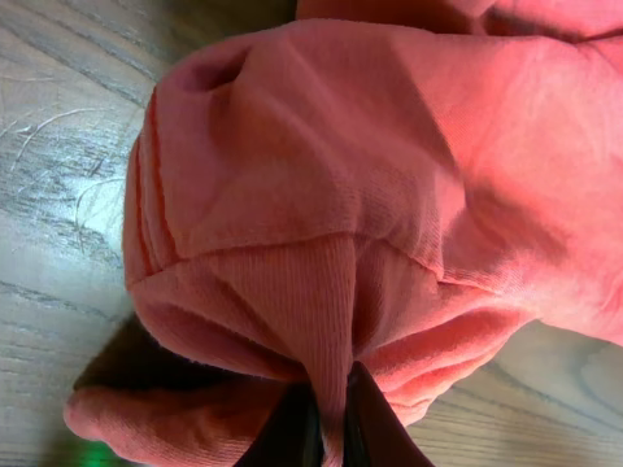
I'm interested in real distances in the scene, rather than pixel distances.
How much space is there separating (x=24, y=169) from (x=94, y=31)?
4.9 cm

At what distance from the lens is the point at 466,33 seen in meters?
0.15

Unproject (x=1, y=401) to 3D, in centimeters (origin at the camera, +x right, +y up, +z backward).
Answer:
(-12.2, -6.6, -17.0)

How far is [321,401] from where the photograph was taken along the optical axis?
0.08 meters

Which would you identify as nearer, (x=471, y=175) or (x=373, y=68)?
(x=373, y=68)

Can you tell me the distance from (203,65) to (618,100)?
165 millimetres

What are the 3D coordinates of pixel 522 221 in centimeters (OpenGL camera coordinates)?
(9.0, 0.5, -17.6)

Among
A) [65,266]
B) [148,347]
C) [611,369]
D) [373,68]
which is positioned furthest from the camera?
[611,369]

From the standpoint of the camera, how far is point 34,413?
0.18m

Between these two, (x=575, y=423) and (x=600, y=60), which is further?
(x=575, y=423)

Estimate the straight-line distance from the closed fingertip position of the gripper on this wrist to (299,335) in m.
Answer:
0.02

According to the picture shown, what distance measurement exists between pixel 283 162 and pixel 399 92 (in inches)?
2.20

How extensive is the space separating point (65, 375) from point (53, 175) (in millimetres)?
83

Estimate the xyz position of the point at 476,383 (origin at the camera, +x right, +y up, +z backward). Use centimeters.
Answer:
(9.6, -8.7, -23.9)

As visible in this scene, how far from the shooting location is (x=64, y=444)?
0.19 m

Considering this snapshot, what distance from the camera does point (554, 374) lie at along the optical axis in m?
0.26

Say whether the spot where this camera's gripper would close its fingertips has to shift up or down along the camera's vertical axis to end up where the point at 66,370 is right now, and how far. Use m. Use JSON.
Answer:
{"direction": "down", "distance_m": 0.021}

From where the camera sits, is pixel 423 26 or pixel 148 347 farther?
pixel 148 347

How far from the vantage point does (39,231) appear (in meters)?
0.15

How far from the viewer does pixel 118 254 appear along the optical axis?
158mm

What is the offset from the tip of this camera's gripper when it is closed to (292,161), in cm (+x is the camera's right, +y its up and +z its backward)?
(-0.8, 5.2, -0.9)

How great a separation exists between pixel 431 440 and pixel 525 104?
0.648 feet

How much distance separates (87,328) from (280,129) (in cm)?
11.8

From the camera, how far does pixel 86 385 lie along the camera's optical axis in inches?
6.95

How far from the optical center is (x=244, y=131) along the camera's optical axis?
11.1cm

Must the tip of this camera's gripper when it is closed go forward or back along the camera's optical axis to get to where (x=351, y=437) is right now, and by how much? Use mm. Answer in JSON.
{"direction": "back", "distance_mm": 24}

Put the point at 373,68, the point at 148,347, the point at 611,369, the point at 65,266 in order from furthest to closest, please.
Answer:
the point at 611,369
the point at 148,347
the point at 65,266
the point at 373,68
